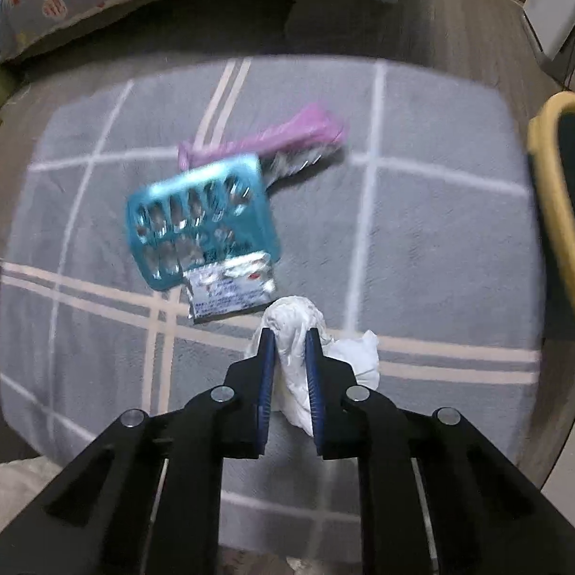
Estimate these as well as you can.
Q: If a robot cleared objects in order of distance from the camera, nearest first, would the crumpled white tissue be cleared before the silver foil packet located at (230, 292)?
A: yes
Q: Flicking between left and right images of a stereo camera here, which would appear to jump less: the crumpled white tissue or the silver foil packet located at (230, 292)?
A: the silver foil packet
